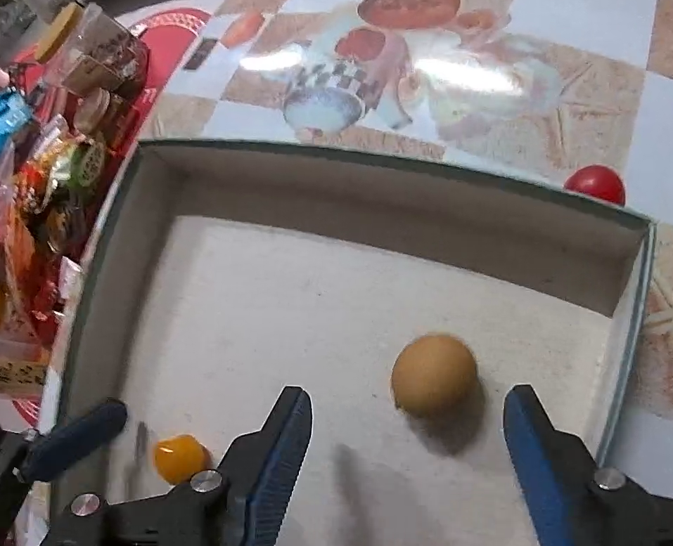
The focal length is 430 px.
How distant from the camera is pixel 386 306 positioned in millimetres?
148

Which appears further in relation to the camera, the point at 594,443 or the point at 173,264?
the point at 173,264

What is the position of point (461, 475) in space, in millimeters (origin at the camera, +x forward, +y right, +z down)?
(124, 39, 65)

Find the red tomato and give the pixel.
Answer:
(594,185)

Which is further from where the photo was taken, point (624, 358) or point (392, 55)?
point (392, 55)

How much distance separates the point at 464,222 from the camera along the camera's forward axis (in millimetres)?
139

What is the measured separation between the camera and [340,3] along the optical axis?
0.200 meters

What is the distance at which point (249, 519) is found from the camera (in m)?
0.069

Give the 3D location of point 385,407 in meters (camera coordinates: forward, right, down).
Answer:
(0.140, 0.016, 0.045)

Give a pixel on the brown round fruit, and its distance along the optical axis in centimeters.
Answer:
(434, 374), 11.1 centimeters

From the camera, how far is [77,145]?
1.605 ft

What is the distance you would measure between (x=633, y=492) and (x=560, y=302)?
0.075 metres

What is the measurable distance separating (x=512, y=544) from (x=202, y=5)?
1.591m

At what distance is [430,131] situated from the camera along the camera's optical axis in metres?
0.160

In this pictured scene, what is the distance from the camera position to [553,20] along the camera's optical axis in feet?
0.485

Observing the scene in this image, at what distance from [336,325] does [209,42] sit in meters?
0.203

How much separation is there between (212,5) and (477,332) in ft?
4.877

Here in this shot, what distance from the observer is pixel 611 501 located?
5.9 cm
